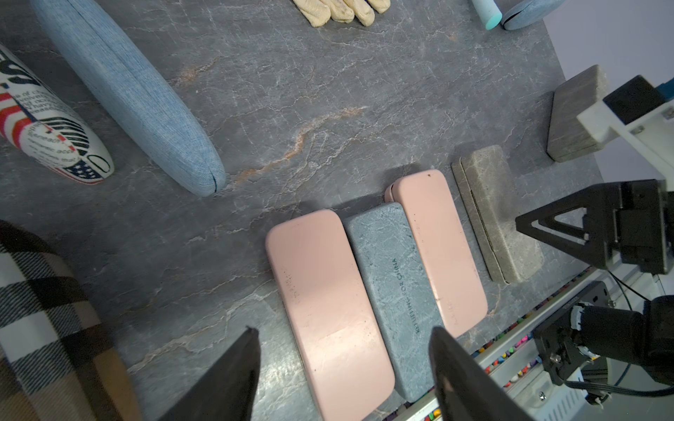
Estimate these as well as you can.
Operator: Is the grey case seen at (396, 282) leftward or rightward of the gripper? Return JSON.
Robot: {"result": "right"}
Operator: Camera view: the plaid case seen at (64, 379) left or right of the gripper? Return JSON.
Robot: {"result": "left"}
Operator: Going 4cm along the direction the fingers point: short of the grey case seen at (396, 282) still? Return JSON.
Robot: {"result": true}
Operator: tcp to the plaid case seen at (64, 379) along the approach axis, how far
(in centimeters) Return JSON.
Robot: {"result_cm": 0.6}
